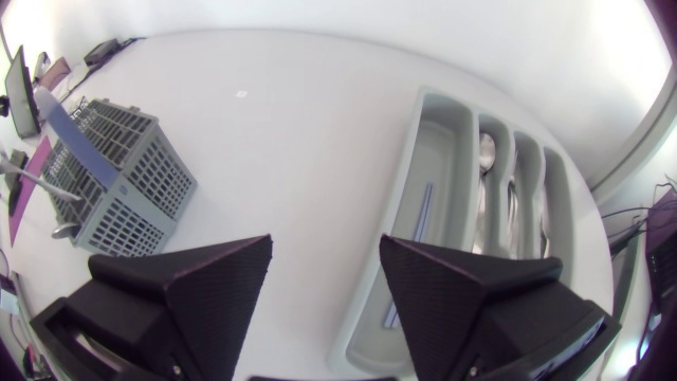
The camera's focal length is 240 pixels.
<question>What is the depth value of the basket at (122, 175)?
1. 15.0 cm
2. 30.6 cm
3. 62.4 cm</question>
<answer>1</answer>
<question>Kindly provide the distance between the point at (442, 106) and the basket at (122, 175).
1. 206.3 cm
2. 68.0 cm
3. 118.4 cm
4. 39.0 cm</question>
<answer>4</answer>
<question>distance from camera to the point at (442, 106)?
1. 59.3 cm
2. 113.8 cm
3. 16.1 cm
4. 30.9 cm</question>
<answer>4</answer>
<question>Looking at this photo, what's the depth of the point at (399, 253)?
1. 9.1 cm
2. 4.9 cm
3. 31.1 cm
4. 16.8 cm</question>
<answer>1</answer>
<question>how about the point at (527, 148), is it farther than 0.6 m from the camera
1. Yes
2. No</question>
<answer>2</answer>
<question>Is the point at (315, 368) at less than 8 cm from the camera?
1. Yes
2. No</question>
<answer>2</answer>
